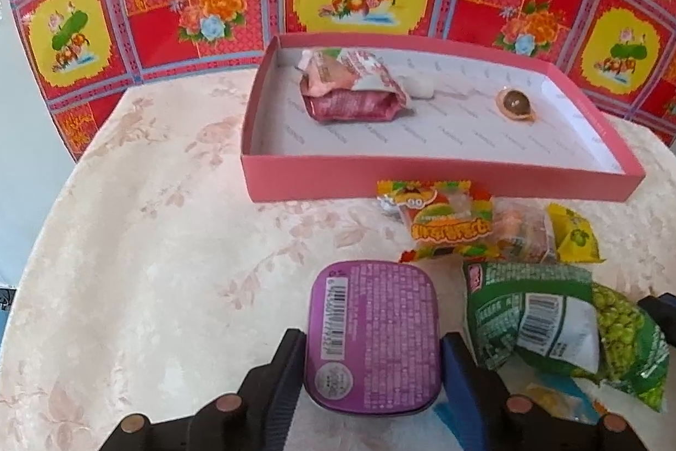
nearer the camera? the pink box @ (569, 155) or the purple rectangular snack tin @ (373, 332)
The purple rectangular snack tin, it seems.

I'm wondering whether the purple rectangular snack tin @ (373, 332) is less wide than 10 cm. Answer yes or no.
Yes

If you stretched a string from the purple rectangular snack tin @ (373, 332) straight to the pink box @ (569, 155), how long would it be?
I'd say 22.8 cm.

